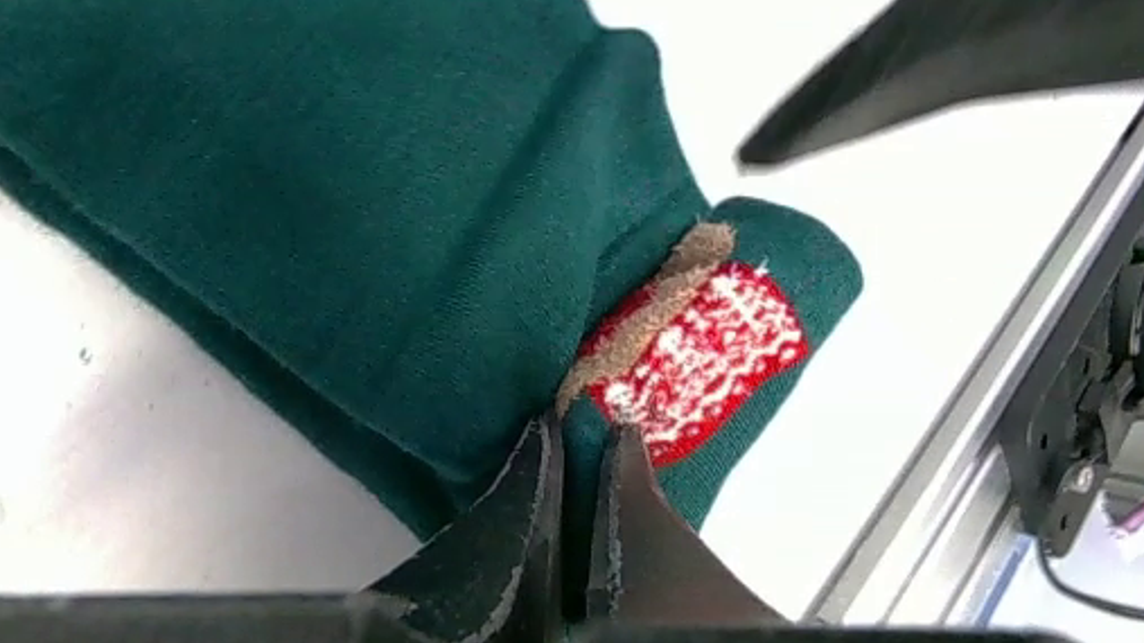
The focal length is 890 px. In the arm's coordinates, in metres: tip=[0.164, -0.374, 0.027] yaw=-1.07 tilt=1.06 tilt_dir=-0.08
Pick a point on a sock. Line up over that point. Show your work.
Sock: pixel (267, 43)
Spot straight below the gripper: (535, 429)
Error right in the image ≈ -0.049 m
Error up in the image ≈ 0.060 m
Image right, in the arm's axes = (cos(yaw), sin(yaw)) = (cos(-1.07), sin(-1.07)) = (0.480, -0.877)
Image up, in the arm's axes = (-sin(yaw), cos(yaw)) = (0.877, 0.480)
Move = error right * image right + error up * image up = -0.049 * (0.480, -0.877) + 0.060 * (0.877, 0.480) = (0.029, 0.072) m
Goal = tip + move = (0.164, -0.374) + (0.029, 0.072) = (0.193, -0.302) m
Distance to move = sqrt(0.029^2 + 0.072^2) = 0.078 m
Lined up before the move (within 0.02 m)? 0.078 >= 0.02, so no
